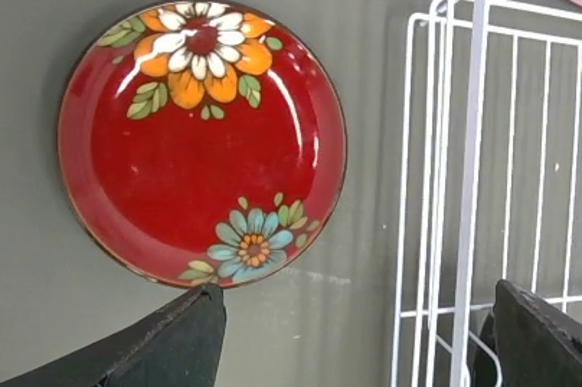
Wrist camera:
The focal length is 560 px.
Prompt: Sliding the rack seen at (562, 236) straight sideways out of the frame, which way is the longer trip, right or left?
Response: left

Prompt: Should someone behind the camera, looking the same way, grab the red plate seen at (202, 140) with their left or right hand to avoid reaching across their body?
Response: left

